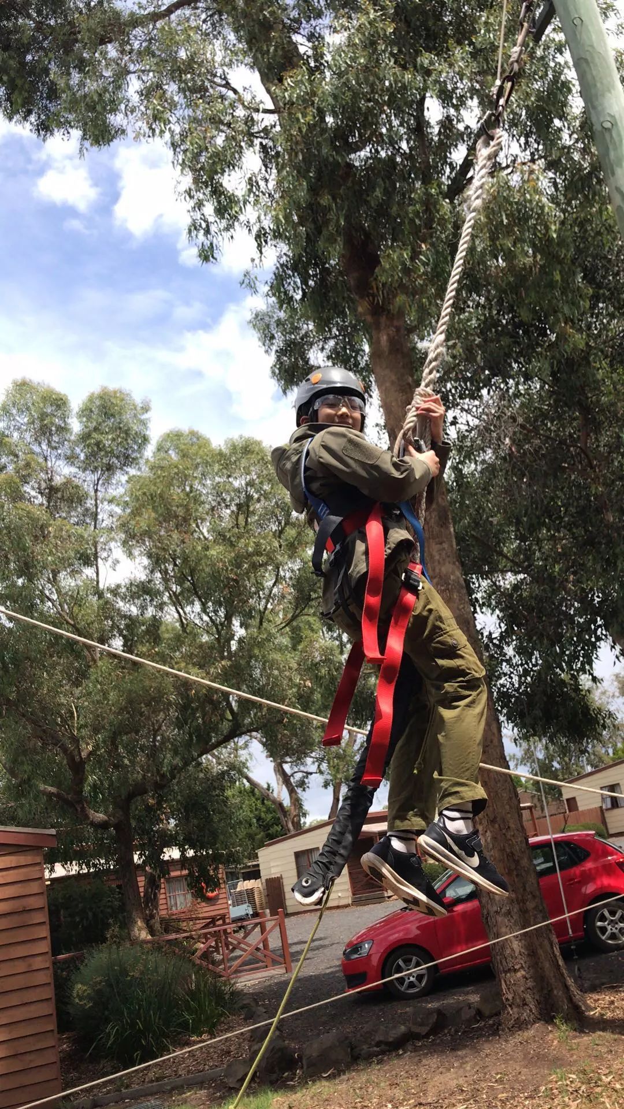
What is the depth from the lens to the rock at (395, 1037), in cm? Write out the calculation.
Edge pixels: (374, 1038), (411, 1038)
Actual size parallel to the image plane ≈ 37.5 cm
Size in pixels = 411 - 374 = 37 px
Focal length ≈ 950 px
Depth = focal length × actual size / size in pixels = 950 × 37.5 / 37 = 962.8 cm
